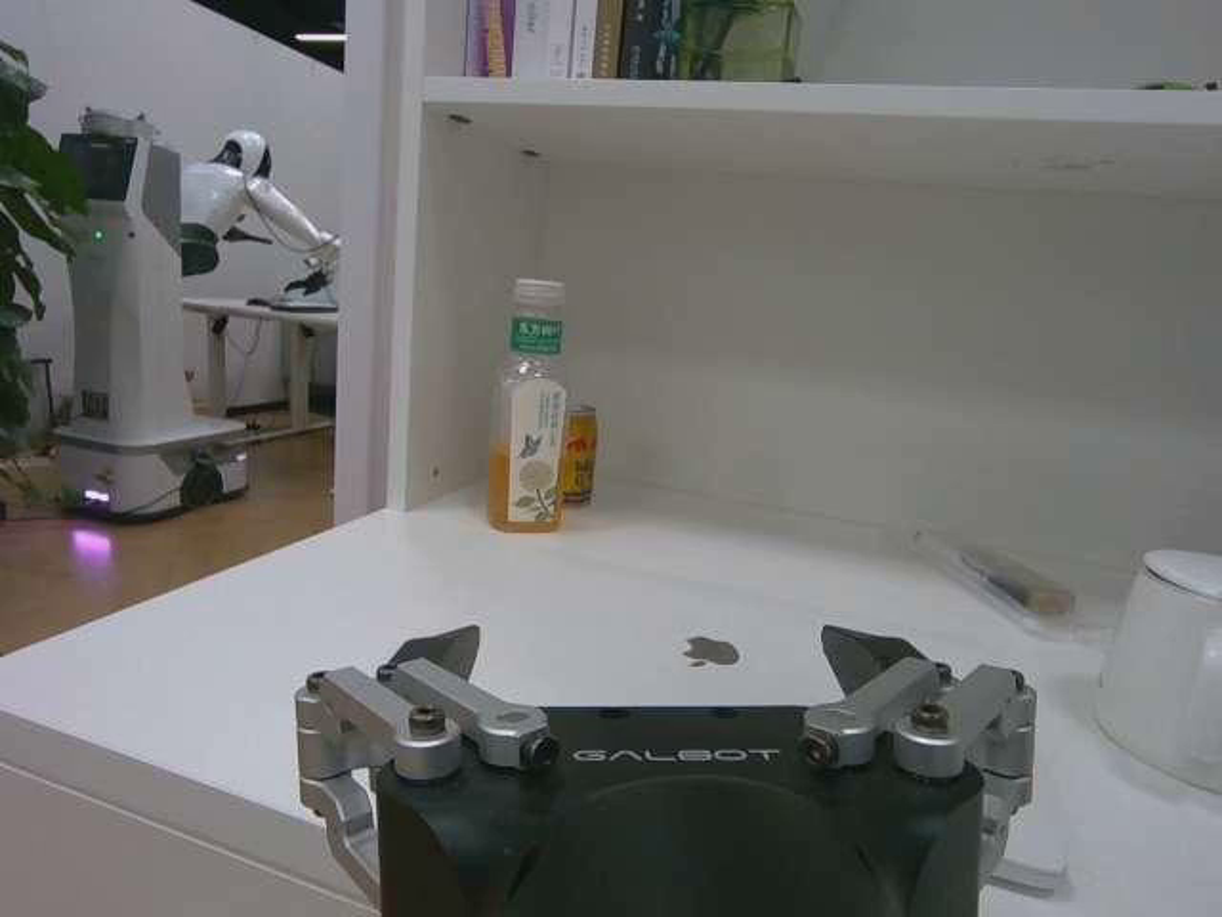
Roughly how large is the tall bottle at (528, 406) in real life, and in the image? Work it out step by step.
Physical size ≈ 20.2 cm
Edges: (523, 532), (534, 280)
Apparent size = √((534 - 523)² + (532 - 280)²) = 252 px
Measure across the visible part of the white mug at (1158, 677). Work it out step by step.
Physical size ≈ 10.7 cm
Edges: (1158, 551), (1158, 767)
Apparent size = 767 - 551 = 216 px
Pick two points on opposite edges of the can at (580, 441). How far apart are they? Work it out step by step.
Physical size ≈ 9.3 cm
Edges: (575, 504), (584, 405)
Apparent size = √((584 - 575)² + (504 - 405)²) = 99 px
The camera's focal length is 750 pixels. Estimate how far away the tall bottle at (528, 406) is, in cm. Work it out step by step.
Distance from the camera = focal length × physical size / apparent size = 750 × 20.2 / 252 = 60.1 cm
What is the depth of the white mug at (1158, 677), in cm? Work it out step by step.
Distance from the camera = focal length × physical size / apparent size = 750 × 10.7 / 216 = 37.2 cm
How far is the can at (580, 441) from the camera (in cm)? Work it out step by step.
Distance from the camera = focal length × physical size / apparent size = 750 × 9.3 / 99 = 70.5 cm
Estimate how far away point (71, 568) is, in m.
2.232
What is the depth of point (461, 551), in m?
0.563
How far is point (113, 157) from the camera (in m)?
2.401
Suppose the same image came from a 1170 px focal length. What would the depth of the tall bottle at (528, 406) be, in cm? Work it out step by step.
Distance from the camera = focal length × physical size / apparent size = 1170 × 20.2 / 252 = 93.8 cm
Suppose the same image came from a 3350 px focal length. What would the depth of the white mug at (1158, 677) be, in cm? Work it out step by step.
Distance from the camera = focal length × physical size / apparent size = 3350 × 10.7 / 216 = 165.9 cm
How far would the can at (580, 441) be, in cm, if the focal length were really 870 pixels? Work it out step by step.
Distance from the camera = focal length × physical size / apparent size = 870 × 9.3 / 99 = 81.7 cm
